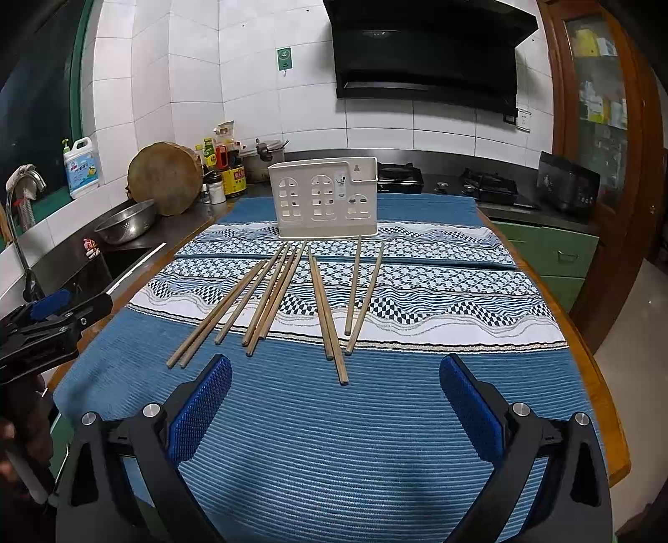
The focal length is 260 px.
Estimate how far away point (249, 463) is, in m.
0.163
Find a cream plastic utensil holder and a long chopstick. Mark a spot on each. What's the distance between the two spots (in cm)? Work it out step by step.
Cream plastic utensil holder: pixel (321, 196), depth ≈ 43.6 cm
Long chopstick: pixel (374, 276), depth ≈ 35.8 cm
Difference across the image ≈ 16.3 cm
Depth difference = 43.6 - 35.8 = 7.8 cm
Straight-line distance = √(difference across the image² + depth difference²) = √(16.3² + 7.8²) = 18.1 cm
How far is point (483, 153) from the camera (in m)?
1.034
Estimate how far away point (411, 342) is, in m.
0.263
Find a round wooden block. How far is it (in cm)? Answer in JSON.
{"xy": [163, 172], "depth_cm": 74.5}
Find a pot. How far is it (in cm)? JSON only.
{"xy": [267, 153], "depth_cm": 90.7}
